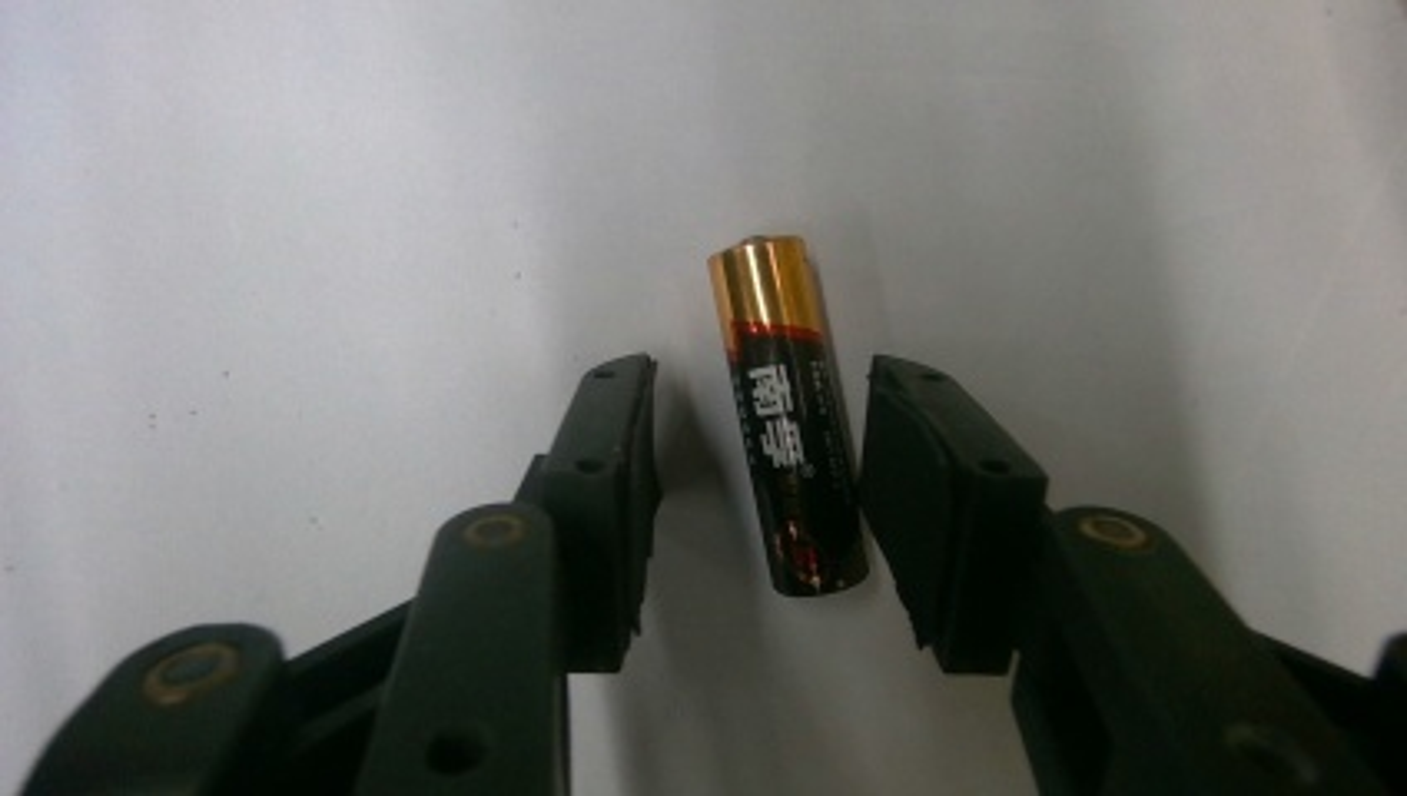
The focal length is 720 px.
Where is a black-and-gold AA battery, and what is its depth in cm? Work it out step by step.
Pixel: (764, 286)
Endpoints: (755, 238), (826, 593)
Size in the image = sqrt((826 - 755)^2 + (593 - 238)^2) = 362 px
Real size: about 4.9 cm
Depth = focal length * real size / size in the image = 720 * 4.9 / 362 = 9.7 cm
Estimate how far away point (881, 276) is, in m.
0.111
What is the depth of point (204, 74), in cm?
10.8
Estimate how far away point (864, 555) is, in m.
0.103
